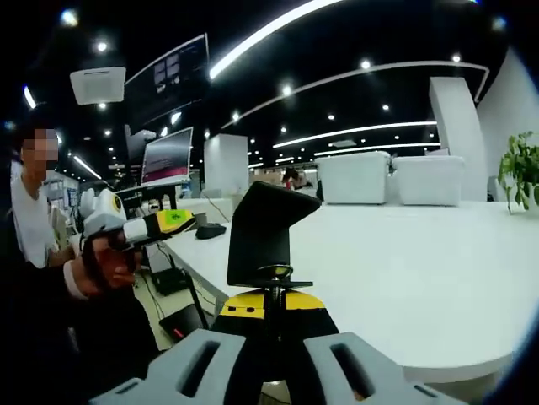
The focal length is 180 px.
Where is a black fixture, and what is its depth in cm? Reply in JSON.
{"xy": [261, 232], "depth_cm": 12.7}
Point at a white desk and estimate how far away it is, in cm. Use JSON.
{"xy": [404, 270], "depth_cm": 18.7}
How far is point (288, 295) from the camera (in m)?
0.093
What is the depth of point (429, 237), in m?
0.277
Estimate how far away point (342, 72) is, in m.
2.248
